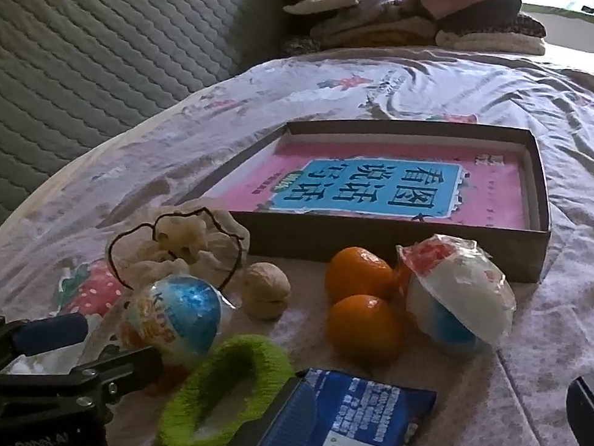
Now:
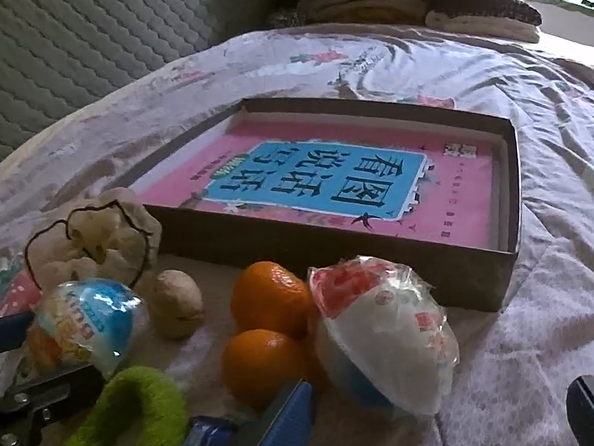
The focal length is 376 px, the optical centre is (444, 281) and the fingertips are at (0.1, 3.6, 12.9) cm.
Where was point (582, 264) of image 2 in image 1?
out of view
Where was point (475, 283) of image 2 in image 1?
[518, 259]
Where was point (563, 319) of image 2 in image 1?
[590, 283]
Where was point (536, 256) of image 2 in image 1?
[563, 240]
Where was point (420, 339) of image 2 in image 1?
[490, 287]
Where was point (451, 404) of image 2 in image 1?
[510, 347]
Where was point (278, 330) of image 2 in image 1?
[373, 294]
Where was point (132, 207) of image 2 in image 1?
[218, 214]
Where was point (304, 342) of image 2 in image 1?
[392, 303]
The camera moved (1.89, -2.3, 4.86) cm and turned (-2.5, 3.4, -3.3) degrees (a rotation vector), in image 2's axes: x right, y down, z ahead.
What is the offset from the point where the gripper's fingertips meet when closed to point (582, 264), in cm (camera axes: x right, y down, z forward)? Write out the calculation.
Same point in image 1: out of view, so can't triangulate
Depth by eye ≈ 23.0 cm
Right of the camera ≈ 8.9 cm
Down from the camera ≈ -1.1 cm
Offset = (right, down, depth) - fingertips = (8.9, -1.1, 23.0) - (0.1, 3.6, 12.9) = (8.8, -4.7, 10.1) cm
Between the fingers? no
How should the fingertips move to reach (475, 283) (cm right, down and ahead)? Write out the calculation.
Same point in image 1: (518, 259)
Lens distortion: small
Without the rotation = (518, 259) rotated by (2.5, -3.4, 3.3) degrees = (497, 246)
Disparity in y = 246 - 283 = -37 px
Pixels from centre = 246 - 281 = -35 px
Depth = (focal length · move down - pixels from centre · move ahead) / disparity = (376 · (-2.3) - (-35) · 4.86) / (-37) = (-864.8 - (-170.1)) / (-37) = -694.7 / (-37) = 18.8 cm
Right of the camera = (x - centre x) · depth / focal length = (475 - 444) · 18.8 / 376 = 1.6 cm
Down from the camera = (y - centre y) · depth / focal length = (283 - 281) · 18.8 / 376 = 0.1 cm
Offset = (right, down, depth) - fingertips = (1.6, 0.1, 18.8) - (0.1, 3.6, 12.9) = (1.5, -3.5, 5.9) cm
Between the fingers? no
